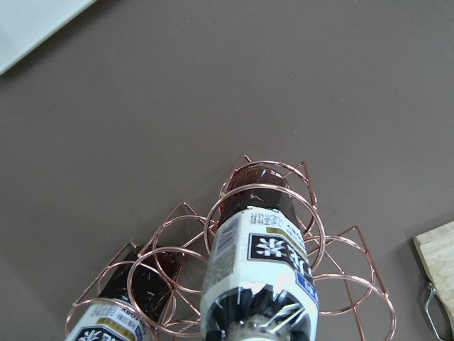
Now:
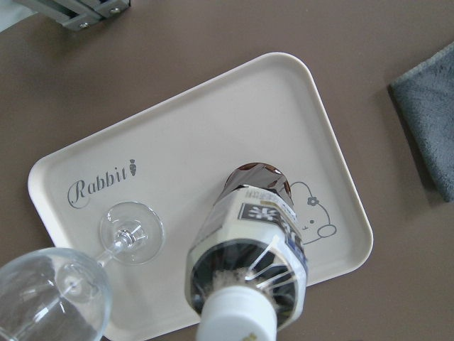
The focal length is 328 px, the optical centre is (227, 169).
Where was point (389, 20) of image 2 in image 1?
out of view
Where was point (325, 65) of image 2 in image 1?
out of view
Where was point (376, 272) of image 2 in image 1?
out of view
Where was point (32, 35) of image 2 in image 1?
out of view
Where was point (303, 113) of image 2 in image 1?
out of view
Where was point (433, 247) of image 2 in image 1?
out of view
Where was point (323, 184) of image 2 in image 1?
out of view
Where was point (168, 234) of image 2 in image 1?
out of view
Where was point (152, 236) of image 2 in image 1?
out of view
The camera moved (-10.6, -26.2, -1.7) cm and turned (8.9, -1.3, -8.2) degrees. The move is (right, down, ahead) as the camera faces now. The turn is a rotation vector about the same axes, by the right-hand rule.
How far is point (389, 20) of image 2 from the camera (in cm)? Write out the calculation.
In image 1: out of view, so can't triangulate
Depth by eye: about 29.0 cm
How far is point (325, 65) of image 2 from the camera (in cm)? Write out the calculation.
In image 1: out of view, so can't triangulate
Depth by eye: about 30.2 cm
